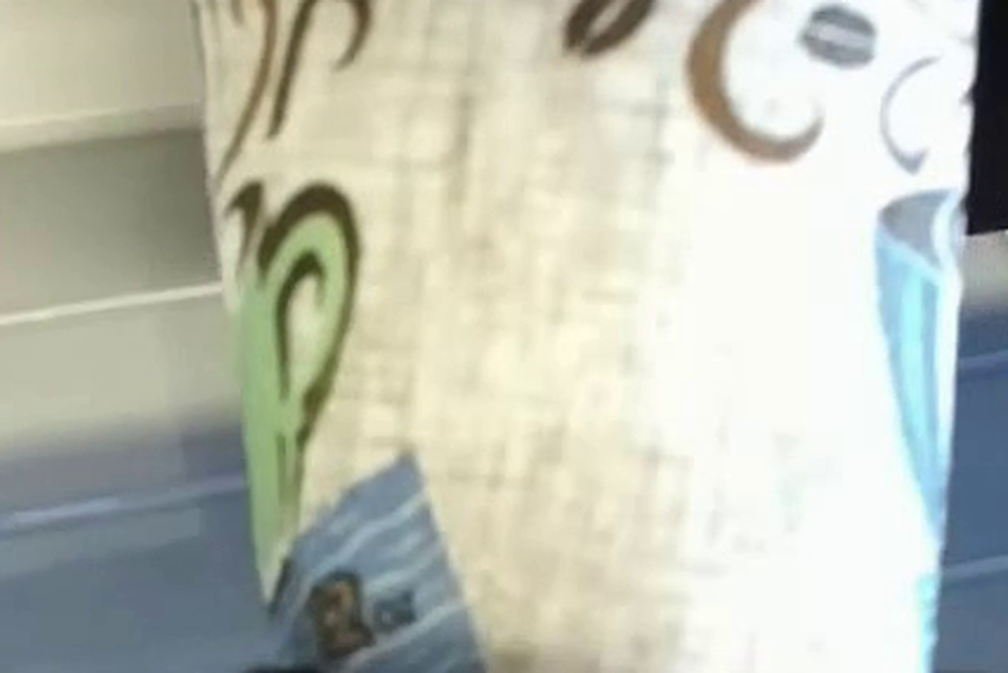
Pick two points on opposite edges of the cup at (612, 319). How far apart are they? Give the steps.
Real size ≈ 6.3 cm
Opposite edges: (237, 319), (957, 319)
Size in the image = 957 − 237 = 720 px
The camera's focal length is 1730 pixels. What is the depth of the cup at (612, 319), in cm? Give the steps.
Depth = focal length × real size / size in the image = 1730 × 6.3 / 720 = 15.1 cm
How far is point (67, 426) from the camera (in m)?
0.752
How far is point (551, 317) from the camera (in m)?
0.144
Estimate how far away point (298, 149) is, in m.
0.152
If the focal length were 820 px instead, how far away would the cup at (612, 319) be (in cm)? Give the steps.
Depth = focal length × real size / size in the image = 820 × 6.3 / 720 = 7.2 cm
